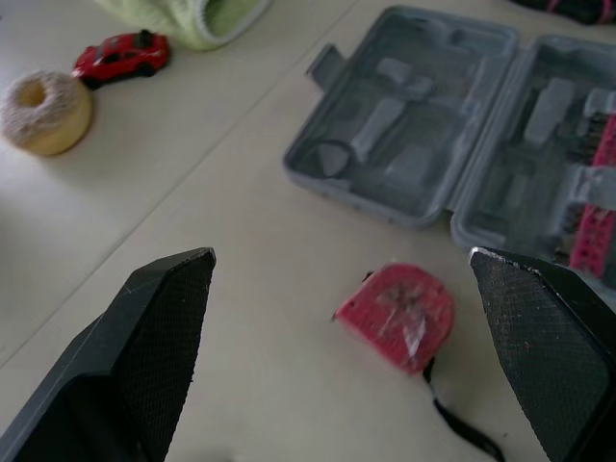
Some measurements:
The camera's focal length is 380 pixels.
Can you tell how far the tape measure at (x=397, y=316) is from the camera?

around 218 millimetres

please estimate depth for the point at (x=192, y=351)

around 84 millimetres

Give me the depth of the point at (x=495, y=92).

around 283 millimetres

